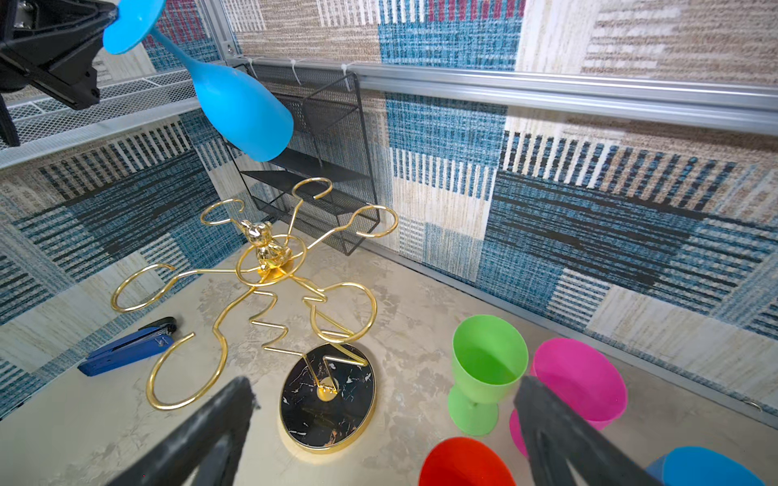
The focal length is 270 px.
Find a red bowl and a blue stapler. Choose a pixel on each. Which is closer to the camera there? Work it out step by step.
Red bowl: at (463, 463), depth ≈ 27.0 cm
Blue stapler: at (150, 339), depth ≈ 52.6 cm
Depths: 27.0 < 52.6
Answer: red bowl
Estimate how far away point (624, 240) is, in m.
0.400
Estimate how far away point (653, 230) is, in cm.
37.3
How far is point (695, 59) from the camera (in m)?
0.271
